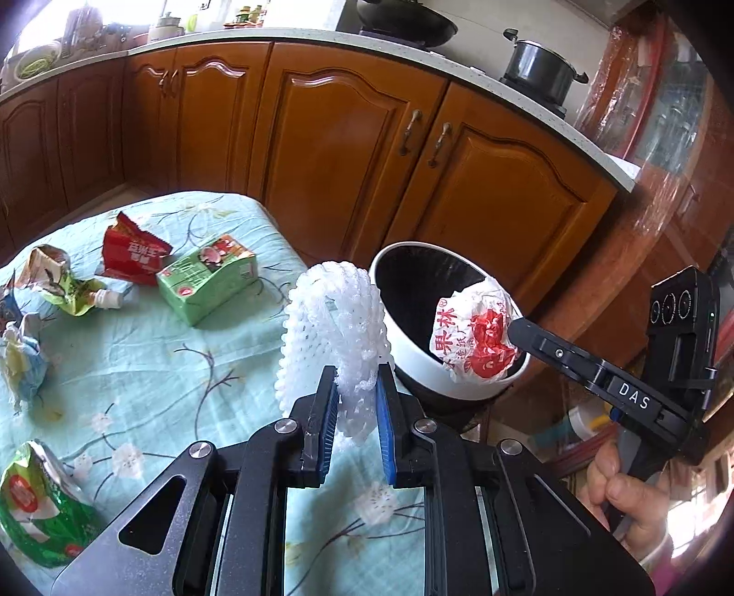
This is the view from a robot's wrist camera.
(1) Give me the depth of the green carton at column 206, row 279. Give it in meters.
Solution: Approximately 0.200m.
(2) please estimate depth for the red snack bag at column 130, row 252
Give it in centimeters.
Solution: 17.8cm from the camera.
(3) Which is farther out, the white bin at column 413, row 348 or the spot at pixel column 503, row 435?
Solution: The spot at pixel column 503, row 435 is further away.
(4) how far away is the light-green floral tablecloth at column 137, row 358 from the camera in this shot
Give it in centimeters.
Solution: The light-green floral tablecloth at column 137, row 358 sits about 16.6cm away.
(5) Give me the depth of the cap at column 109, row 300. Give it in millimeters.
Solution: 175mm.
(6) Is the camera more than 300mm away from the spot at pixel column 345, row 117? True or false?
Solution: True
